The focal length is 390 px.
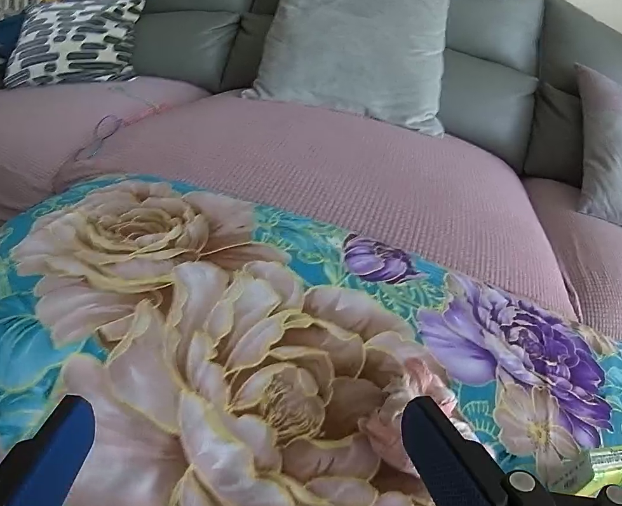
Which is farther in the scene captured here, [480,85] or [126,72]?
[126,72]

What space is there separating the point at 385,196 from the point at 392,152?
0.149 meters

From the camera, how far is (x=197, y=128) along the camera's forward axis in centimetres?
58.6

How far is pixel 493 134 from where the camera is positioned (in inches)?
32.03

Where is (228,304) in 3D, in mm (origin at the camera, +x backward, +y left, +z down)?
(-275, 59, 37)

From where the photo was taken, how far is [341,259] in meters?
0.347

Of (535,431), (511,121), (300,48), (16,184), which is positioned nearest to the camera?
(535,431)

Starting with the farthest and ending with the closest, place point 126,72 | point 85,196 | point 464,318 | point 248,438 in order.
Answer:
point 126,72 > point 85,196 > point 464,318 > point 248,438

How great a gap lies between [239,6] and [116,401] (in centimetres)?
110.5

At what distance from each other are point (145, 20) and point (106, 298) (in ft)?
3.511

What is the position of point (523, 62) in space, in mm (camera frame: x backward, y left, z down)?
(-812, -564, -493)

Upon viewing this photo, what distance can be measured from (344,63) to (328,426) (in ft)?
2.304

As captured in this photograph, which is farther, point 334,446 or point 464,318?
point 464,318

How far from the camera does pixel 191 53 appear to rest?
936mm

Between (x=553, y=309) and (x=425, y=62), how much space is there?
0.567 metres

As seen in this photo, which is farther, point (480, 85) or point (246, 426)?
point (480, 85)

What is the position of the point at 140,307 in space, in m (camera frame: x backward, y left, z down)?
(-0.256, 0.120, 0.038)

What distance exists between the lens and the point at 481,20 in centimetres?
78.0

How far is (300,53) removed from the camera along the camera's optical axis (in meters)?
0.737

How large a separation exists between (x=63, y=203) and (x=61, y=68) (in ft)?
2.351

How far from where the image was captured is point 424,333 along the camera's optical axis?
0.960 ft

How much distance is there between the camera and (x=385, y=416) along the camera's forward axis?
20.4cm

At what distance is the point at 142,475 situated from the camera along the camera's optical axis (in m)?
0.167
